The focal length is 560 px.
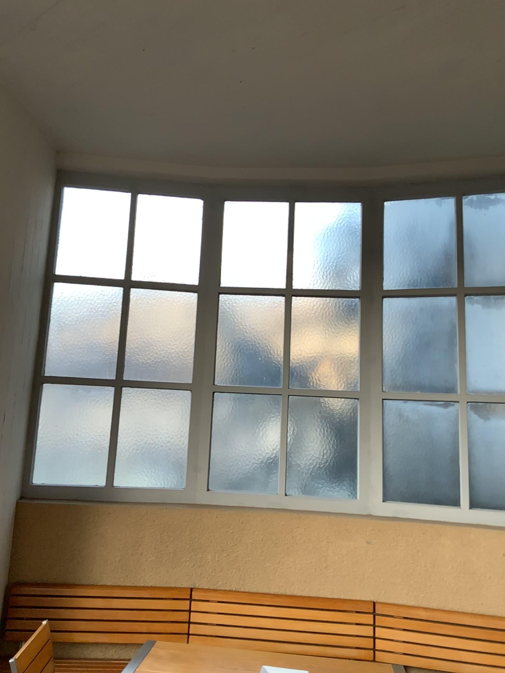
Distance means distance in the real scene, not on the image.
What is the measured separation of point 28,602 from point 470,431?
282 centimetres

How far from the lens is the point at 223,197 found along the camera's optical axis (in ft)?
13.2

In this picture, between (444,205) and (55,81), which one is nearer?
(55,81)

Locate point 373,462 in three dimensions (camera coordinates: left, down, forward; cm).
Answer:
(-79, 86, 360)

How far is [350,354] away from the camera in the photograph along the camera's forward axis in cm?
378

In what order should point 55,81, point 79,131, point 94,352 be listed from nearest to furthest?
point 55,81 → point 79,131 → point 94,352

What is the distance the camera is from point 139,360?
3.81 m

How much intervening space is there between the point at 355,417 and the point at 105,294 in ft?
6.24

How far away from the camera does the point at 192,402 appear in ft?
12.4

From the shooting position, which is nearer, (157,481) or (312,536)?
(312,536)

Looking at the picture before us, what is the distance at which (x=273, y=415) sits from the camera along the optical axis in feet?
12.3

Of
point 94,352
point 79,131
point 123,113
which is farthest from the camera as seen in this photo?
point 94,352

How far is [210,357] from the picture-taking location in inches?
152

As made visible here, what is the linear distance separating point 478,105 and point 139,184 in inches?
88.5

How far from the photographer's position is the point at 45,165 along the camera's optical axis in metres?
3.49

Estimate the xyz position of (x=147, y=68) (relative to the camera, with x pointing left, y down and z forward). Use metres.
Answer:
(0.53, -1.34, 2.85)

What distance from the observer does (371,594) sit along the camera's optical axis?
3.28 m

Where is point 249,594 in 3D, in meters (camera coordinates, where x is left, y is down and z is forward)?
(0.01, 1.59, 3.34)

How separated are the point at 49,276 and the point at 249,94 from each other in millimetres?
1777

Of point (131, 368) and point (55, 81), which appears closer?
point (55, 81)

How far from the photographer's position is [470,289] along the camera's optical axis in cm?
366

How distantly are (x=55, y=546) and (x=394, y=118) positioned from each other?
10.6 ft

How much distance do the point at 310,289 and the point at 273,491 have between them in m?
1.39
